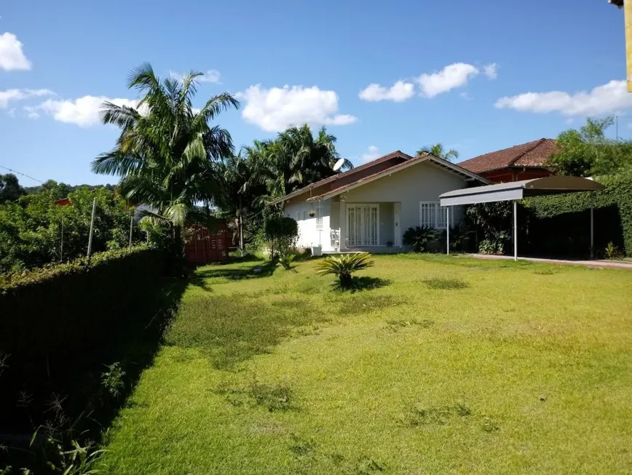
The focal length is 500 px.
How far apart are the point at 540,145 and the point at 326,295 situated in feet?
90.4

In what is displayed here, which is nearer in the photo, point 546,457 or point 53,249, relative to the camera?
point 546,457

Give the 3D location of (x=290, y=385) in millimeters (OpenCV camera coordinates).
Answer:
(-311, 1778, 6027)

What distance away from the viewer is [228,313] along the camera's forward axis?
1100 centimetres

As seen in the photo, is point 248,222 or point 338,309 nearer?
point 338,309

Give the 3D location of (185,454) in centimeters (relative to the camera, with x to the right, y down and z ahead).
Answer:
(-111, 185, 427)

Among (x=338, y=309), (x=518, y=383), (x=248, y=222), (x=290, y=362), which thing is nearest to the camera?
(x=518, y=383)

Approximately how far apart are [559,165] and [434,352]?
26.4m

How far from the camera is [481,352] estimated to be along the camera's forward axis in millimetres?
6785

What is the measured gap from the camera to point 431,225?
23.0m

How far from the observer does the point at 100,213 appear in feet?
53.3

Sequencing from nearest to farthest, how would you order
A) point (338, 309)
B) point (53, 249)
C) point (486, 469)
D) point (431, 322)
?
point (486, 469) < point (431, 322) < point (338, 309) < point (53, 249)

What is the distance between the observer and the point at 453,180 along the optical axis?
2348 centimetres

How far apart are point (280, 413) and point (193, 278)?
567 inches

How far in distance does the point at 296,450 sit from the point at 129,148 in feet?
56.3

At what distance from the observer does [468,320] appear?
872 centimetres

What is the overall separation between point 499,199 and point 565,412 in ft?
45.0

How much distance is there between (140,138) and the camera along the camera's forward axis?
18812mm

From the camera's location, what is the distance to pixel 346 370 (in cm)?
647

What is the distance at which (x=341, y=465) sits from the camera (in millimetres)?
3996

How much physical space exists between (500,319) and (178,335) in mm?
5620

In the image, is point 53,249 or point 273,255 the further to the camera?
point 273,255

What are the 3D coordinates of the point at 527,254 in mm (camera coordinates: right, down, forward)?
(8191, 677, 19406)
